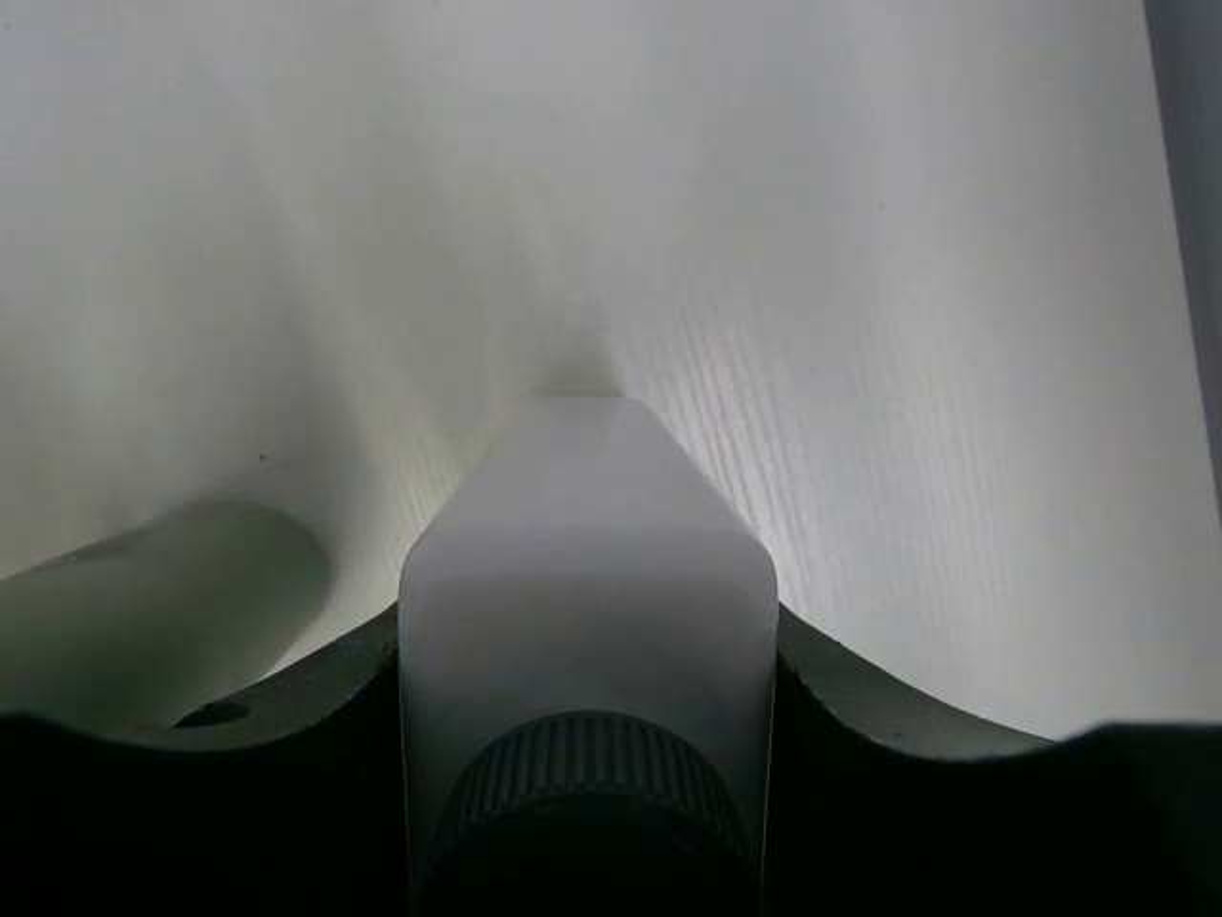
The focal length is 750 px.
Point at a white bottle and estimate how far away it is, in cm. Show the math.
Pixel: (587, 577)
Endpoints: (401, 641), (773, 630)
Apparent span = sqrt((773 - 401)**2 + (641 - 630)**2) = 372 px
True span ~ 4.3 cm
Distance = focal length * true span / apparent span = 750 * 4.3 / 372 = 8.7 cm
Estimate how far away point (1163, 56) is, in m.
0.266
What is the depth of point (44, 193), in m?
0.244
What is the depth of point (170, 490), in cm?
26.0
